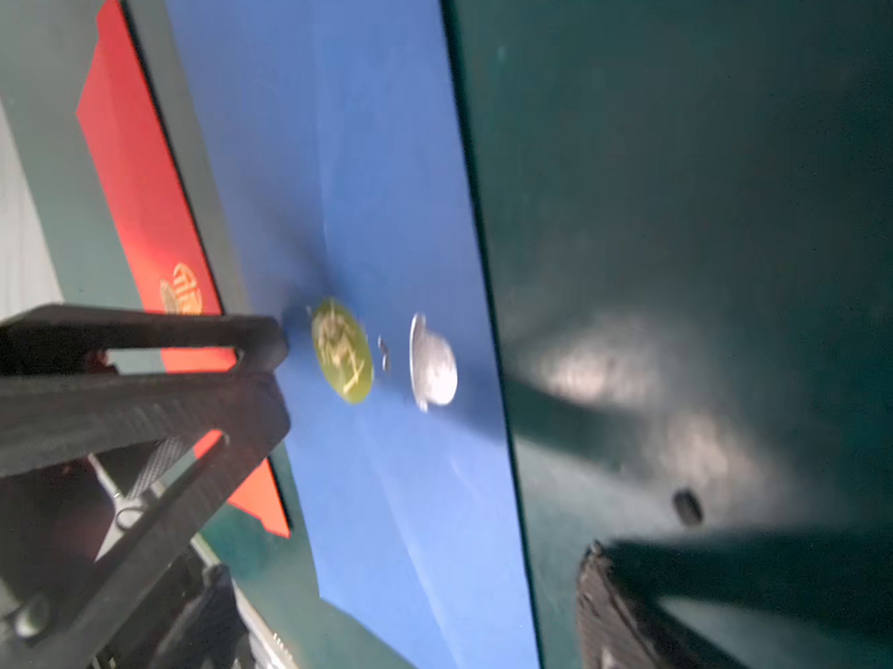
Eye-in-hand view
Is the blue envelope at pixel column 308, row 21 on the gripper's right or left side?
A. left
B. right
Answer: A
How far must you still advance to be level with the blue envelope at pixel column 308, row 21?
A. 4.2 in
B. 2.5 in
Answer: B
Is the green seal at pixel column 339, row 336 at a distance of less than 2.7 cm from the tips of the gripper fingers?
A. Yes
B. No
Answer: B
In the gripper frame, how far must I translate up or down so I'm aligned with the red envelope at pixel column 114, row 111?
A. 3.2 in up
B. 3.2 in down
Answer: A
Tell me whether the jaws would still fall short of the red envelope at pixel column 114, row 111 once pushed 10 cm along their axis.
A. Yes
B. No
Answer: A
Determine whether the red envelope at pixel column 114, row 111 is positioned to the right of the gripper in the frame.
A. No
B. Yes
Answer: A
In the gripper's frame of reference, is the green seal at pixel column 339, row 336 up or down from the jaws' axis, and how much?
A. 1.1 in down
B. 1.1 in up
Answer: B
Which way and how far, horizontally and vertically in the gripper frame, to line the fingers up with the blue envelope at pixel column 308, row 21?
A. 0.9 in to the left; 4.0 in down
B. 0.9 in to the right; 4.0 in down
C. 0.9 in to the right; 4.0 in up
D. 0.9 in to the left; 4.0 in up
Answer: D
